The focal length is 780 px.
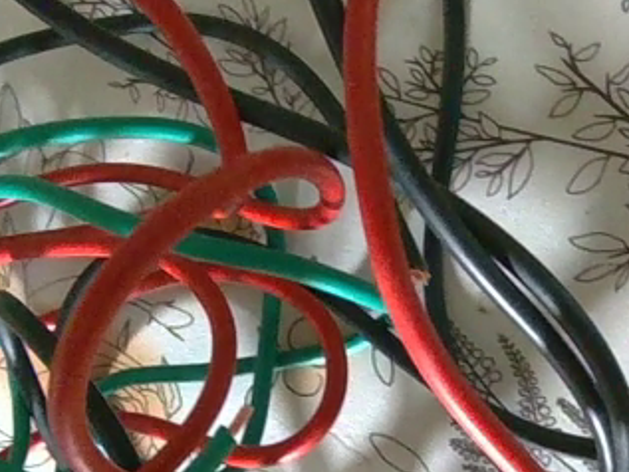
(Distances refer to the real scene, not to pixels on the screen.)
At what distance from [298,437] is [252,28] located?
6.4 centimetres

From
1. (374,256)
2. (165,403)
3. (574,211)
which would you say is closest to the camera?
(374,256)

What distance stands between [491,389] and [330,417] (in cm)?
2.5

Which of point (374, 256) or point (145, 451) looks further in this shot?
point (145, 451)

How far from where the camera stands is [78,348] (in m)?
0.07

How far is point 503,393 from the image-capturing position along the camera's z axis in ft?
0.38

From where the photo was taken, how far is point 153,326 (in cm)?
13.3

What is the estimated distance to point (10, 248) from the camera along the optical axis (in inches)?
4.95

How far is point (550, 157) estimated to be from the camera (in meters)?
0.11

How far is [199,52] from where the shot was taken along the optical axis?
0.295ft

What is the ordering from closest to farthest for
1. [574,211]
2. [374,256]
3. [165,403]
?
1. [374,256]
2. [574,211]
3. [165,403]

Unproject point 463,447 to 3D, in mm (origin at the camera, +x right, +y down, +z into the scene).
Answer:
(24, 33, 119)

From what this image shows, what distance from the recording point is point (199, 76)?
9.0cm

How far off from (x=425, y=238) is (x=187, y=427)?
1.83 inches

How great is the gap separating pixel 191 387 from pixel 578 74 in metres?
0.08

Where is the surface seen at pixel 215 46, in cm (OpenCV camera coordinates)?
(-1.6, -3.0, 12.9)

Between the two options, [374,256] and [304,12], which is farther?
[304,12]

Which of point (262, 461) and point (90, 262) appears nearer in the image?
point (262, 461)

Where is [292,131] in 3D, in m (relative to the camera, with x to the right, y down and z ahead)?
(-0.003, -0.015, 0.112)

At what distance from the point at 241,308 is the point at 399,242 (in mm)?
60

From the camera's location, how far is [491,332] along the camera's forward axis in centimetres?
11.7

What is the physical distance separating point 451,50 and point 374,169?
50 millimetres

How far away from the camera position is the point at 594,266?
0.370 feet
